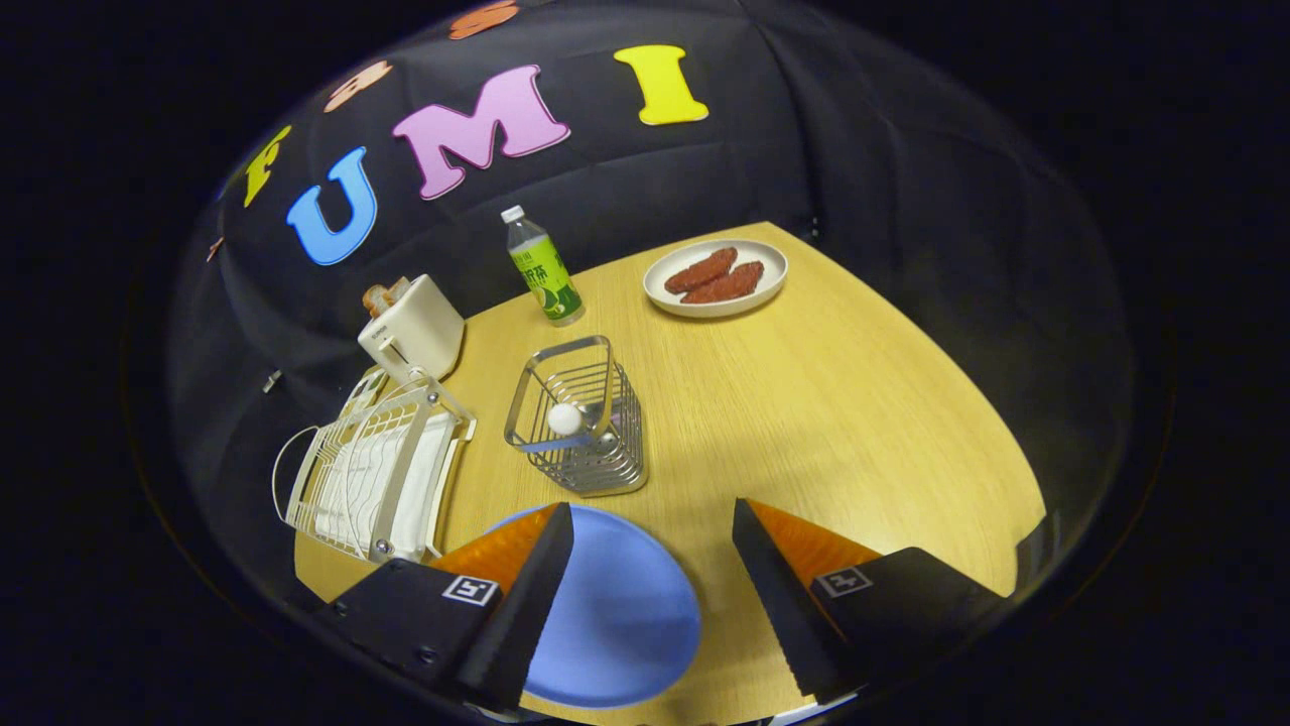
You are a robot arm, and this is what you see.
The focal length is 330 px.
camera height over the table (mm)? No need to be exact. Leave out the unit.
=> 240
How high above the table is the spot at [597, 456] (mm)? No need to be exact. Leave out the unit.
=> 46
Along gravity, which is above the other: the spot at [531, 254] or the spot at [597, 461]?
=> spot at [531, 254]
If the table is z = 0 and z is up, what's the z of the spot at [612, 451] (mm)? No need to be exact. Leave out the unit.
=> 46
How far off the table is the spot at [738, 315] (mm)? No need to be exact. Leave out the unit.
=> 0
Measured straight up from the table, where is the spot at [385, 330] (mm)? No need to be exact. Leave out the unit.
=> 151
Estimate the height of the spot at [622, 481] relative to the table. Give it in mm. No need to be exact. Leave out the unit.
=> 17
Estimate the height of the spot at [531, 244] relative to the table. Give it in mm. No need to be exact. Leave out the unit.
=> 149
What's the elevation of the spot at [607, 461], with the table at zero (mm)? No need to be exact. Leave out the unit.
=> 39
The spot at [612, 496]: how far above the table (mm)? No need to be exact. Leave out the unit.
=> 0
